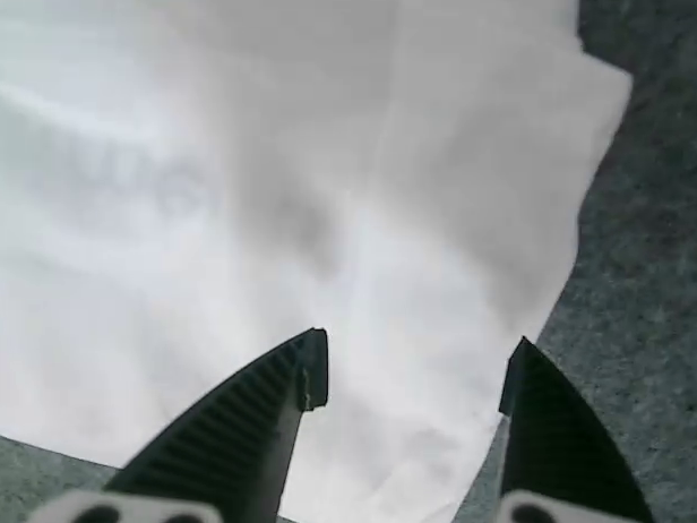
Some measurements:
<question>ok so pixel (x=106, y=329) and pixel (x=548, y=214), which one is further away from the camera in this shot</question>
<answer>Pixel (x=106, y=329) is more distant.</answer>
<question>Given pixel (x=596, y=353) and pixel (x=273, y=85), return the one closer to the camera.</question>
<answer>Pixel (x=273, y=85), by the look of it.</answer>
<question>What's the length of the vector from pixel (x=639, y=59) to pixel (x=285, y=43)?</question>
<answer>Around 8.8 cm.</answer>
